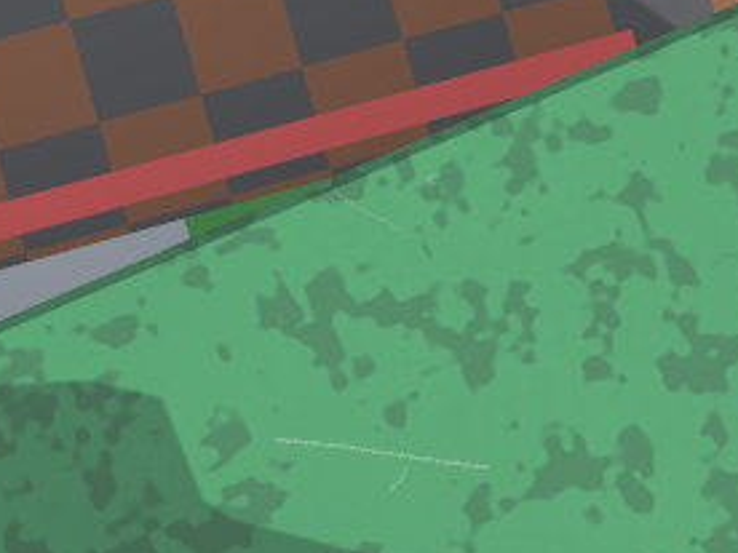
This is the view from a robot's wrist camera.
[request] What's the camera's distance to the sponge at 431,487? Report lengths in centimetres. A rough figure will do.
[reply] Approx. 12 centimetres
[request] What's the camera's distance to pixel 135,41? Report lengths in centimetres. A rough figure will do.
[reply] Approx. 16 centimetres
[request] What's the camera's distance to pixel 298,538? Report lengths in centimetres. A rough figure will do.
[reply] Approx. 12 centimetres
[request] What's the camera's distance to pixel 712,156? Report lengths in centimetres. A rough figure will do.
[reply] Approx. 12 centimetres
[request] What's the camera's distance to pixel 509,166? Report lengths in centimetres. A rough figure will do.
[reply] Approx. 12 centimetres
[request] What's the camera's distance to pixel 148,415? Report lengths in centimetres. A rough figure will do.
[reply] Approx. 12 centimetres
